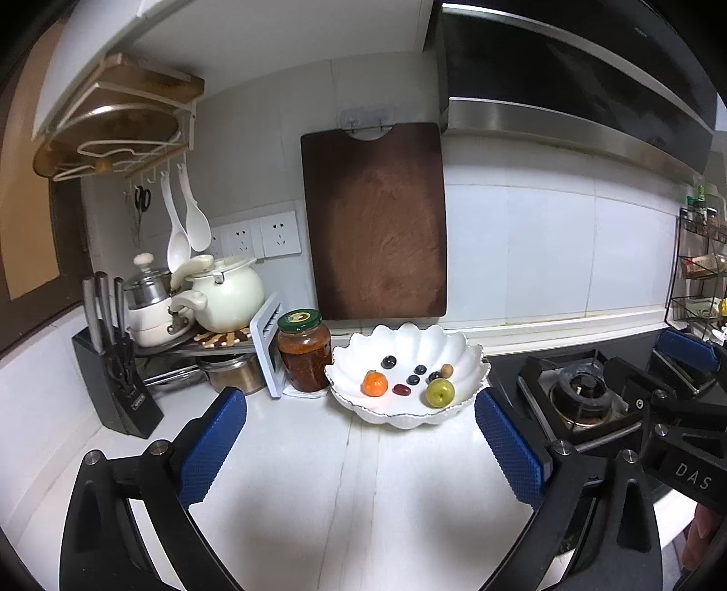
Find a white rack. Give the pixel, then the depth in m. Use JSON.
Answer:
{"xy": [268, 340], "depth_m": 0.487}

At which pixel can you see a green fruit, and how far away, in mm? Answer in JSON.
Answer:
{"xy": [440, 393], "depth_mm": 422}

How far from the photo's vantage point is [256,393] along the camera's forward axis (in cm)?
53.6

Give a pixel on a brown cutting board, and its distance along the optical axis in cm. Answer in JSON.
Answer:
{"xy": [376, 222], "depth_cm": 51.6}

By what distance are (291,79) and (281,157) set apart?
18.9 centimetres

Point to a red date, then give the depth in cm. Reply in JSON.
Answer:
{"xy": [401, 390], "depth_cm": 47.8}

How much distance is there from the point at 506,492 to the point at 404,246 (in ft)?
1.489

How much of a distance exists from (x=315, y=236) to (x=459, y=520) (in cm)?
53.4

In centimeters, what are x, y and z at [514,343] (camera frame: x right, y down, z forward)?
(36.8, 8.3, 59.4)

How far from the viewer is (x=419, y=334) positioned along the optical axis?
595 millimetres

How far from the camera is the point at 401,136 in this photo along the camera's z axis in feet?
1.467

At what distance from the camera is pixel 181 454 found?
0.065 meters

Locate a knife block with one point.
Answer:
[118,386]

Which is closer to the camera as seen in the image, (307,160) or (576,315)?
(307,160)

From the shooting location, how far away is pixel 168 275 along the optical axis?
0.484m

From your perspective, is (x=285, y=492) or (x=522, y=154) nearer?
(x=285, y=492)

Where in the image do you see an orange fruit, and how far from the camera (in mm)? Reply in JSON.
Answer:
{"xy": [374, 383], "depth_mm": 478}

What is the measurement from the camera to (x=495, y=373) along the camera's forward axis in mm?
504

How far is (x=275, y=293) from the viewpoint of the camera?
0.573m

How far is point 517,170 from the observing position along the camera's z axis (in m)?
0.463

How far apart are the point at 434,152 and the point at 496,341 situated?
17.21 inches

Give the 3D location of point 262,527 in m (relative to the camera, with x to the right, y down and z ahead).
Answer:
(-0.125, 0.279, 0.259)
